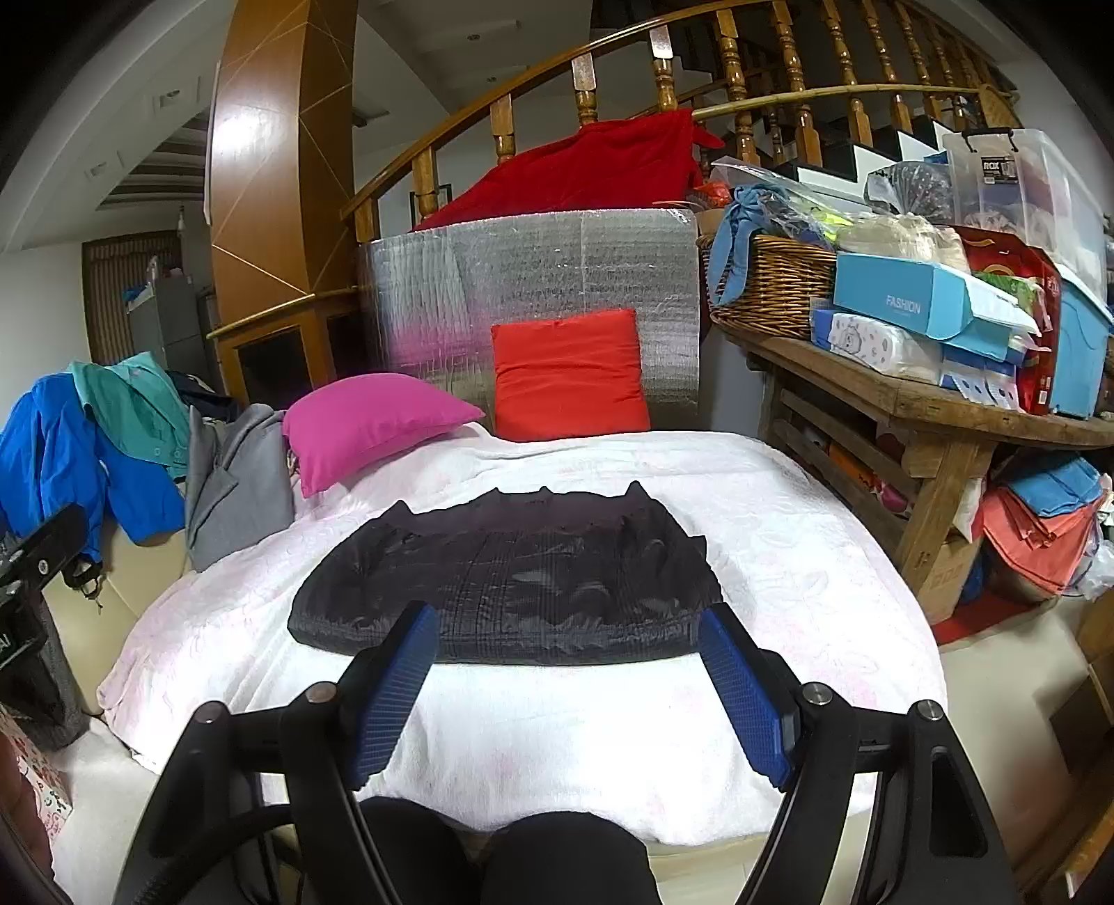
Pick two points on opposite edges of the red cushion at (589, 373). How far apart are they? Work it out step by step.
Actual size ≈ 39.7 cm
Opposite edges: (496, 383), (641, 369)
Size in the image = sqrt((641 - 496)^2 + (383 - 369)^2) = 146 px
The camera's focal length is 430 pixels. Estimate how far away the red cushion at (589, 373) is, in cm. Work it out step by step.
Distance from the camera = focal length * actual size / size in the image = 430 * 39.7 / 146 = 116.9 cm
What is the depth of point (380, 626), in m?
0.430
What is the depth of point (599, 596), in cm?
45.0
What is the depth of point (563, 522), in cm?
60.1
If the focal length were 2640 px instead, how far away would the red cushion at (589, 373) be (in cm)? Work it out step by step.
Distance from the camera = focal length * actual size / size in the image = 2640 * 39.7 / 146 = 717.9 cm
